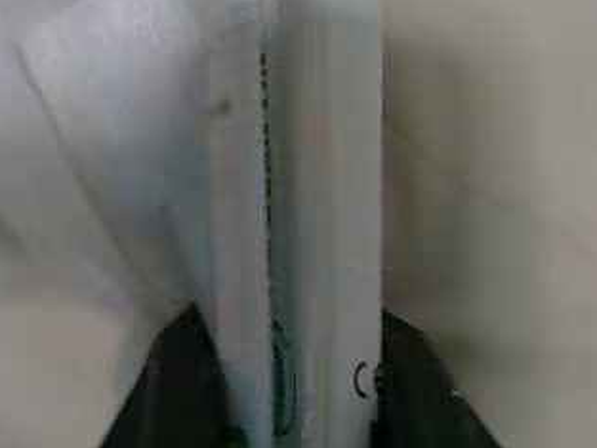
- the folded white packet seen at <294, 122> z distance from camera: 8.0 centimetres
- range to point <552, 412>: 10.6 centimetres
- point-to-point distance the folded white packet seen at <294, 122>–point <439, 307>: 3.9 centimetres
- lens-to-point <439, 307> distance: 10.7 centimetres
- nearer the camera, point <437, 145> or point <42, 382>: point <42, 382>
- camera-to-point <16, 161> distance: 9.9 centimetres
